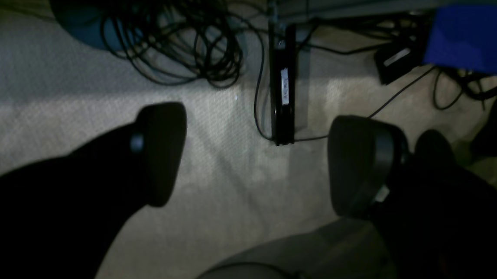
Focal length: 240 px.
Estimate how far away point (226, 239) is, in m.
1.075
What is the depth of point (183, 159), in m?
0.842
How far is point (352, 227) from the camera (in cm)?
124.7
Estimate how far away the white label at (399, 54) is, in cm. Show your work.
Physical size ≈ 9.6 cm
Edge pixels: (384, 64), (409, 49)
Size in pixels = √((409 - 384)² + (64 - 49)²) = 29 px
Distance from the camera = focal length × physical size / size in pixels = 240 × 9.6 / 29 = 79.4 cm
